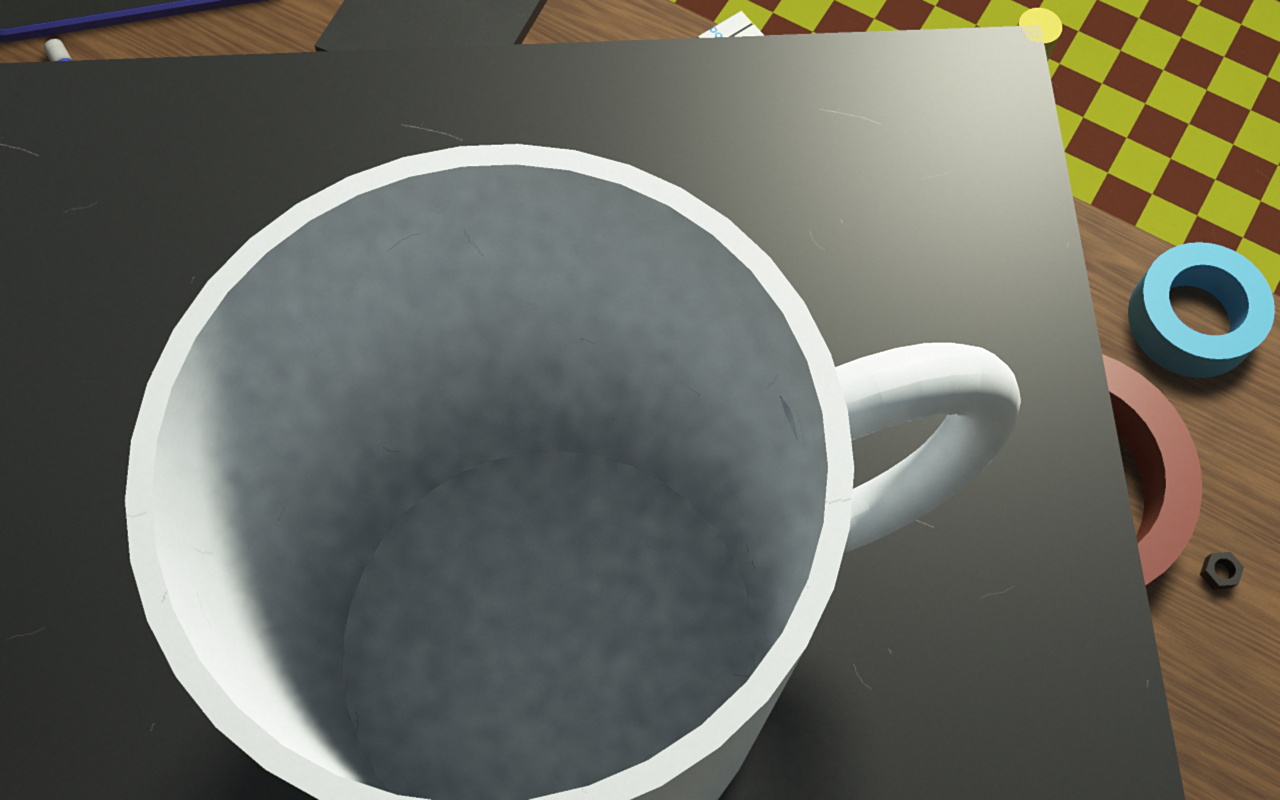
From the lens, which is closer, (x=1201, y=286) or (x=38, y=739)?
(x=38, y=739)

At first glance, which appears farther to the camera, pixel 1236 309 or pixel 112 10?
pixel 112 10

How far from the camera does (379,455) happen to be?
23.9cm

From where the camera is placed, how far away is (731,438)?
218 mm

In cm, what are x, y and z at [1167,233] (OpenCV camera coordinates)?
(54.5, -17.2, 139.8)

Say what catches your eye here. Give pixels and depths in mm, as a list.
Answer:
- nut (1228, 563): 521 mm

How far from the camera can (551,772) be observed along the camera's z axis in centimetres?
25.0

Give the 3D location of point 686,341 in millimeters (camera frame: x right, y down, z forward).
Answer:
(7, -9, 203)

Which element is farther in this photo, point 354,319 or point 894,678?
point 894,678

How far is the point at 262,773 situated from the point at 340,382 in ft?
0.293

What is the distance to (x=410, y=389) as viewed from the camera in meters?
0.227

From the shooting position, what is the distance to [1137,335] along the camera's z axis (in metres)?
0.558

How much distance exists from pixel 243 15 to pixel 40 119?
33.8 centimetres

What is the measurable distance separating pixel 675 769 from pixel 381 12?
0.530m

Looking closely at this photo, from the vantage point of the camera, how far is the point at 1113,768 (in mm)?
254

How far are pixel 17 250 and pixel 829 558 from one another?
218mm

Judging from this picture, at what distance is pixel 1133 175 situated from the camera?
4.672 feet

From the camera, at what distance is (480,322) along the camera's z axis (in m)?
0.215
